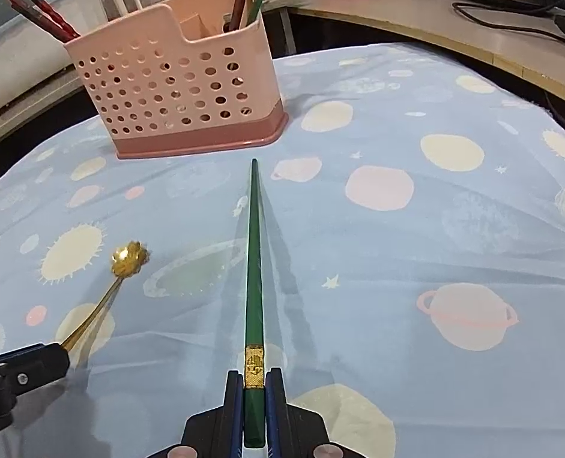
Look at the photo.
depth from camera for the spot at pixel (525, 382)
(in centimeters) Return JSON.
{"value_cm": 13.3}
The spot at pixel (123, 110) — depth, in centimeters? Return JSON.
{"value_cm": 32.8}
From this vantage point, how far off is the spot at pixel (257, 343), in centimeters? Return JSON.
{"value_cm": 13.0}
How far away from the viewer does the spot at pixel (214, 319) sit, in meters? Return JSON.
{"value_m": 0.193}
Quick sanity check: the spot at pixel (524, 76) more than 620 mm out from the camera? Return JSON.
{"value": false}
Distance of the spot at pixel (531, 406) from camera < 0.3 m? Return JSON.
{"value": true}
